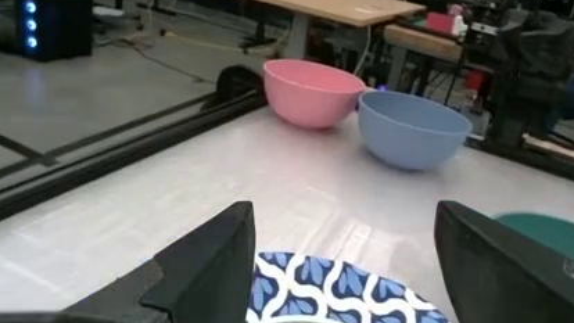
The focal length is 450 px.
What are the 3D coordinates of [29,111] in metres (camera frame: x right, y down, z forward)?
(-1.379, -0.269, 2.443)

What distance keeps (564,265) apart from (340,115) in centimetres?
61.8

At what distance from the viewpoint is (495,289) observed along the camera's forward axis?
78mm

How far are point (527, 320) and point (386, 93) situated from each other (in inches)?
24.80

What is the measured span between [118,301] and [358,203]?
456 millimetres

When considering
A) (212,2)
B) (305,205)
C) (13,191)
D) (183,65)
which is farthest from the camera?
(212,2)

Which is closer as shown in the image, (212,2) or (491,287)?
(491,287)

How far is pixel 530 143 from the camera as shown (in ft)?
2.34

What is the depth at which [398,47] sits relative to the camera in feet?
6.95

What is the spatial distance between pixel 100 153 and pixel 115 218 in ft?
0.33

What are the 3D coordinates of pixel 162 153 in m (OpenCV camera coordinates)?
(-0.146, -0.010, 0.539)

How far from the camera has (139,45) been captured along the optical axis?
4016 mm

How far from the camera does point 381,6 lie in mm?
2576

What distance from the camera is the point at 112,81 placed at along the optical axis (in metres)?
3.14

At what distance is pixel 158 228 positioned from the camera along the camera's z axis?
401mm

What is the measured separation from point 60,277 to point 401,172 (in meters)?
0.43

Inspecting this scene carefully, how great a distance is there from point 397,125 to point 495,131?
0.26 metres

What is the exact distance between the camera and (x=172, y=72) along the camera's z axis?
3586mm

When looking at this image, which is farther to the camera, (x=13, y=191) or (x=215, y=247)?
(x=13, y=191)

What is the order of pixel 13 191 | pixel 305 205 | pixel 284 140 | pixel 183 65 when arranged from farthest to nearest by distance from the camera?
pixel 183 65
pixel 284 140
pixel 305 205
pixel 13 191

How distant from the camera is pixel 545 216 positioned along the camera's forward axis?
1.278 feet

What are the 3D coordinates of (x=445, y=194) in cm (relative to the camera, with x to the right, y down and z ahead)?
(20.1, 4.2, 56.2)

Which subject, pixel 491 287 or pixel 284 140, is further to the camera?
pixel 284 140
